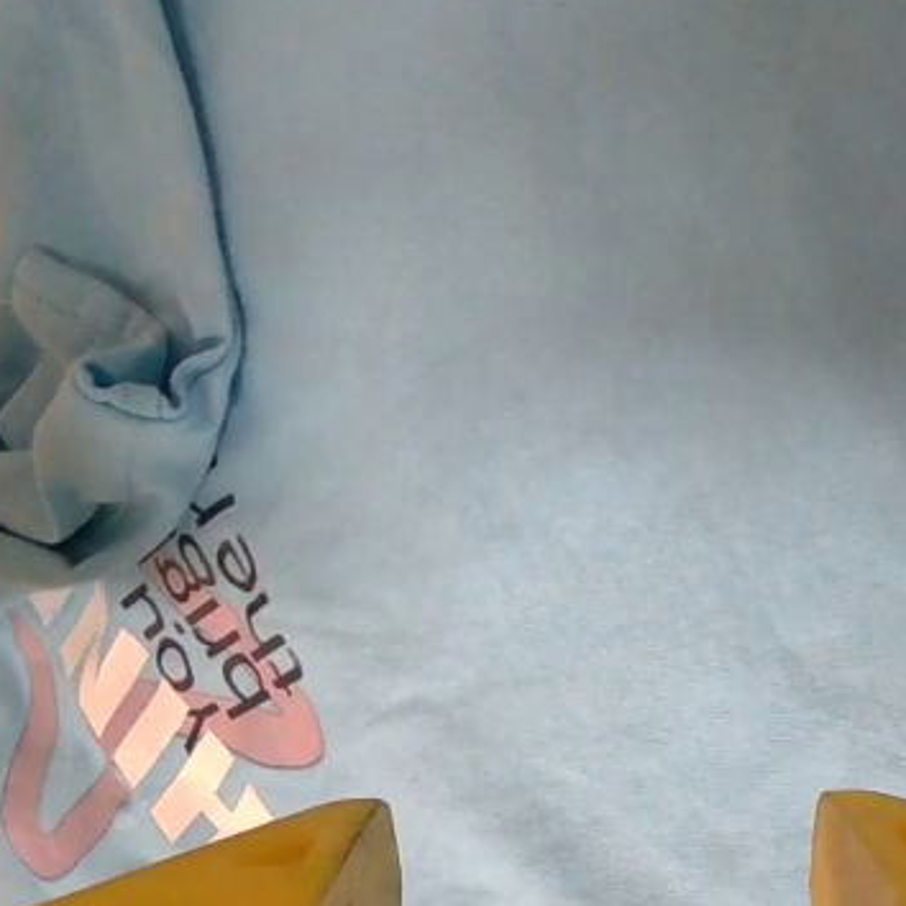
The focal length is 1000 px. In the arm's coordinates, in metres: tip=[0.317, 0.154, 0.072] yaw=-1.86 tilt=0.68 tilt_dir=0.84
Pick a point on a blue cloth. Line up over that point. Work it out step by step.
Blue cloth: at (37, 449)
Spot straight below the gripper: (844, 654)
Offset right in the picture ≈ -0.165 m
Offset up in the picture ≈ 0.020 m
Picture right, in the arm's axes = (cos(yaw), sin(yaw)) = (cos(-1.86), sin(-1.86)) = (-0.285, -0.958)
Picture up, in the arm's axes = (-sin(yaw), cos(yaw)) = (0.958, -0.285)
Move = offset right · picture right + offset up · picture up = -0.165 · (-0.285, -0.958) + 0.020 · (0.958, -0.285) = (0.066, 0.152) m
Target = tip + move = (0.317, 0.154) + (0.066, 0.152) = (0.383, 0.306) m
Length of the move = √(0.066² + 0.152²) = 0.166 m
Lined up to begin with (within 0.02 m)? 0.166 ≥ 0.02, so no
